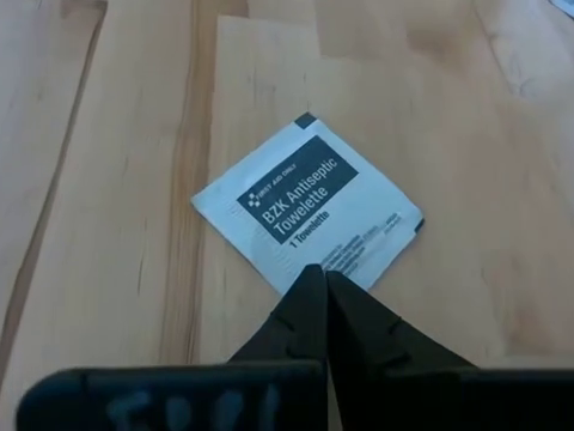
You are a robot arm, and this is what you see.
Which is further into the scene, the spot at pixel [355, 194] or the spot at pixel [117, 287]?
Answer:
spot at pixel [355, 194]
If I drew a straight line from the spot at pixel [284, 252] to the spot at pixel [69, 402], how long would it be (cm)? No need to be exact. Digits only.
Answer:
8
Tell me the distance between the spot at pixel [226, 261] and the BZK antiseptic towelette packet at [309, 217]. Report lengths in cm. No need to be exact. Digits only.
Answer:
3
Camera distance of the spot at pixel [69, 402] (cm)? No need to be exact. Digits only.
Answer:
4
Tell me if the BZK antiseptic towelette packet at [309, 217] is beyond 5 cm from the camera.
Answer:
yes
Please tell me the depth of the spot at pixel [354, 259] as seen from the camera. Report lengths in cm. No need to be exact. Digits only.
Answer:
11
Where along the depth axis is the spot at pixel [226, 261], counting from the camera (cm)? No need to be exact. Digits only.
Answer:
11
